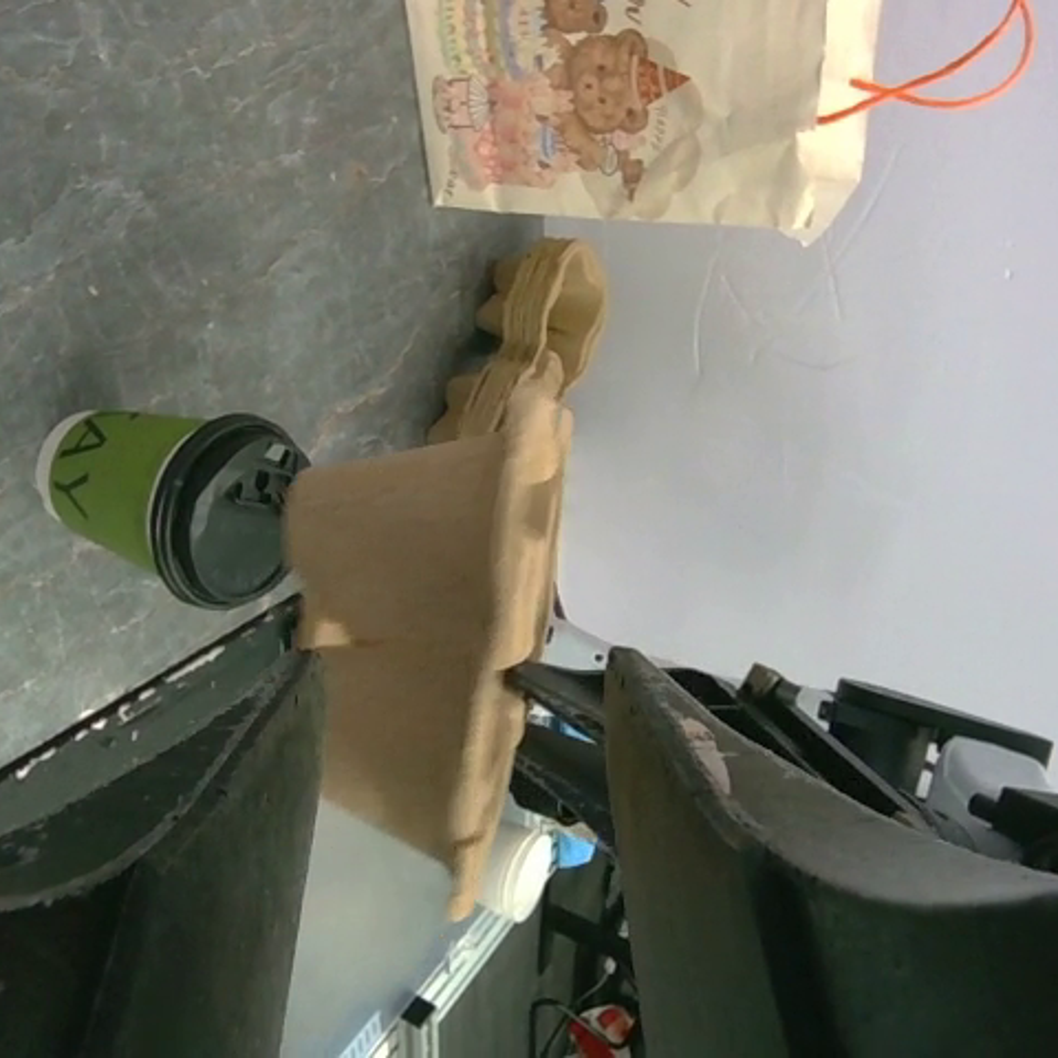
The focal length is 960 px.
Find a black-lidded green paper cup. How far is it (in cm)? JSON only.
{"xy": [162, 483], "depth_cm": 39.9}
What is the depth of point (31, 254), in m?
0.435
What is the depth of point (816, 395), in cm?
80.6
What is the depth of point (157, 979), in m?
0.068
